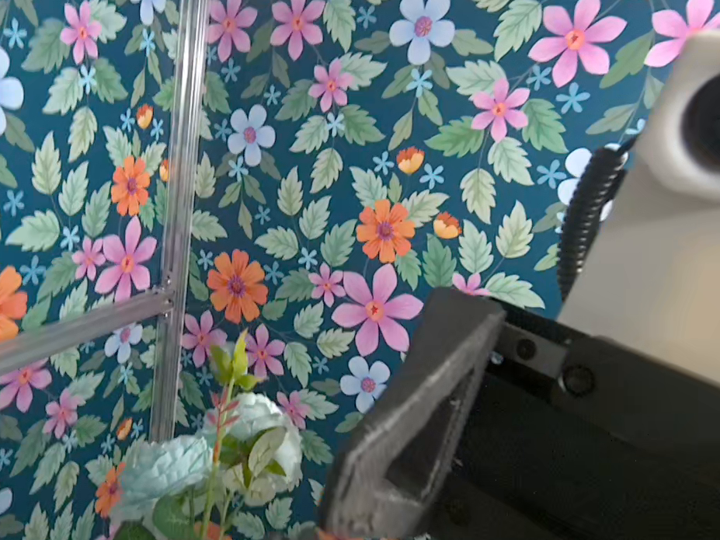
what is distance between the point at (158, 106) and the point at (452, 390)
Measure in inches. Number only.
31.4

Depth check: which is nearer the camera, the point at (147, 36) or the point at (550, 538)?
point at (550, 538)

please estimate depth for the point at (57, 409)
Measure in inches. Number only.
28.4

